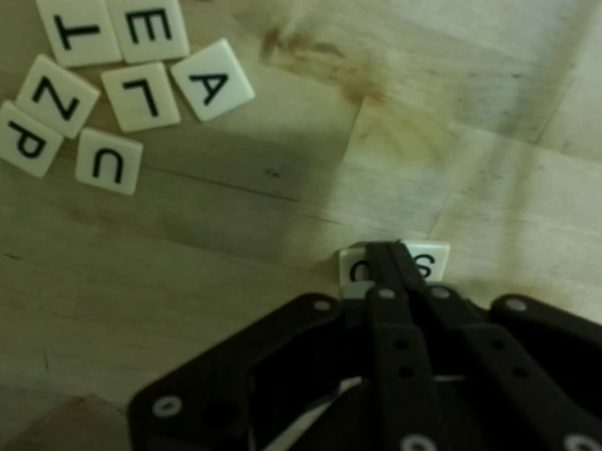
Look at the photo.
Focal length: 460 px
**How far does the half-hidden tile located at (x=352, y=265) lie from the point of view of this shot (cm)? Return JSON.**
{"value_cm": 17.5}

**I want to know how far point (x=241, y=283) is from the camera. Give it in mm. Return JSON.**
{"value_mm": 180}

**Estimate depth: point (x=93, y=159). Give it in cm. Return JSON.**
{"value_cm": 14.7}

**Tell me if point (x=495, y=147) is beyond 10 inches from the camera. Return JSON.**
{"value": false}

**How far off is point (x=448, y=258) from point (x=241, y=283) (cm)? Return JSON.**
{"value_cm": 8.1}

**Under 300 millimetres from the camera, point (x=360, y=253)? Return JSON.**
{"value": true}

